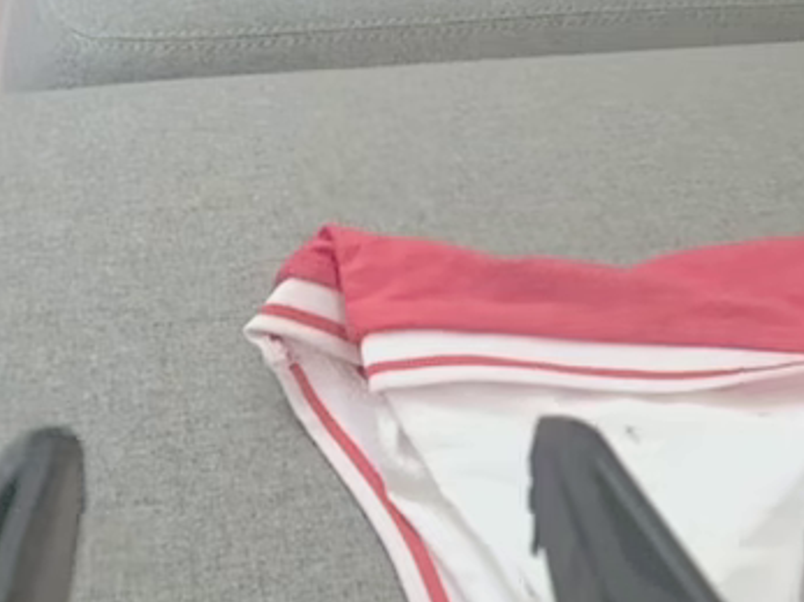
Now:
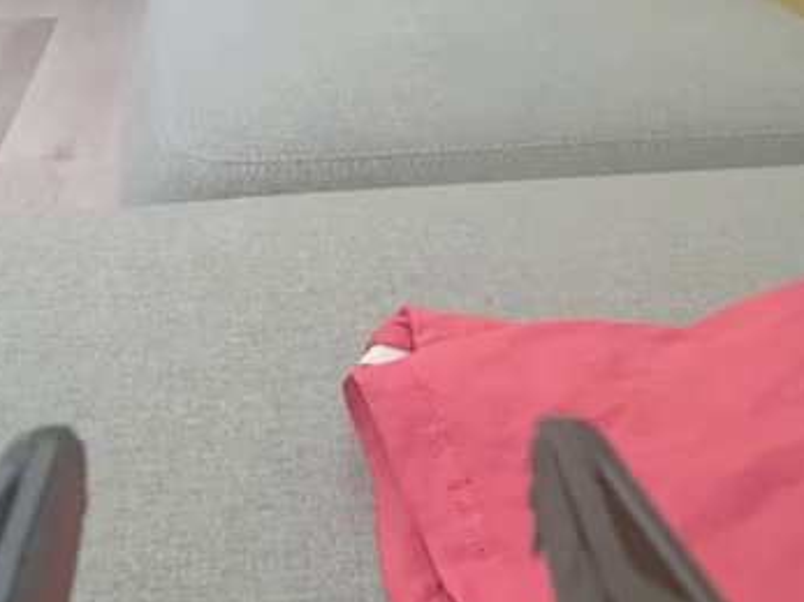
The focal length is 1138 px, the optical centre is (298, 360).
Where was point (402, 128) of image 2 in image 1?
out of view
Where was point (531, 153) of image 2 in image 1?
[464, 28]
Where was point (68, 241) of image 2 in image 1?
out of view
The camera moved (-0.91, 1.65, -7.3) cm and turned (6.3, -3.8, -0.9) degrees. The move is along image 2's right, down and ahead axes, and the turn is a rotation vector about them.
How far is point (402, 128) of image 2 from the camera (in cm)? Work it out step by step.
In image 1: out of view, so can't triangulate
Depth: about 71.9 cm
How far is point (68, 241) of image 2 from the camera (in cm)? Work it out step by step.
In image 1: out of view, so can't triangulate
Depth: about 50.6 cm
